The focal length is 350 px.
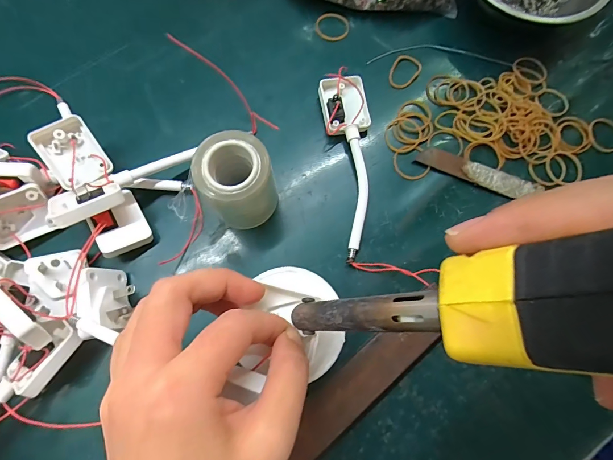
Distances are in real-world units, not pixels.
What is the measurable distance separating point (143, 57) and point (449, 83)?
28.1 centimetres

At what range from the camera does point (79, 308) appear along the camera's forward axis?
23.5 cm

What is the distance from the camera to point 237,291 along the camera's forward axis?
17.9 cm

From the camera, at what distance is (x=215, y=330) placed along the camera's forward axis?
148mm

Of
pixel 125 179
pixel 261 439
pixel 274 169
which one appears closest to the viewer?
pixel 261 439

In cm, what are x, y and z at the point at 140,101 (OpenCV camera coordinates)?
(-15.0, -11.6, 32.0)

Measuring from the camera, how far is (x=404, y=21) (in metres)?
0.345

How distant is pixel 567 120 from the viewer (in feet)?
1.028

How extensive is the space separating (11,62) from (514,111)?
0.456 metres

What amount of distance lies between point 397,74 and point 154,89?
0.221 metres

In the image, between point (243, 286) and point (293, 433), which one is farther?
point (243, 286)

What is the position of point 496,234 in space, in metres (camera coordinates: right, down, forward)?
(0.046, 0.001, 0.086)

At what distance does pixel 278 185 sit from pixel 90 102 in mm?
188

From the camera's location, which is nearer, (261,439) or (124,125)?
(261,439)

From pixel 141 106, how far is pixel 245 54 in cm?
10.5

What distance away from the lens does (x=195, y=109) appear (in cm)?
31.8

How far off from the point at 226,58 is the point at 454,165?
223 millimetres

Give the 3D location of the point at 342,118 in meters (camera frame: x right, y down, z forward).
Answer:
(0.030, -0.095, 0.303)

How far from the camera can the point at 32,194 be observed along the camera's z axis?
264 mm

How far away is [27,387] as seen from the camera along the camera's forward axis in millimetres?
229

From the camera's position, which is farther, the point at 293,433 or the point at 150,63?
the point at 150,63

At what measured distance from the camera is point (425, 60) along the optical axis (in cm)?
32.8

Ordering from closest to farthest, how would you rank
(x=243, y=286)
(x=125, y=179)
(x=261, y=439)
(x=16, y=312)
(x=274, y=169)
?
(x=261, y=439)
(x=243, y=286)
(x=16, y=312)
(x=125, y=179)
(x=274, y=169)
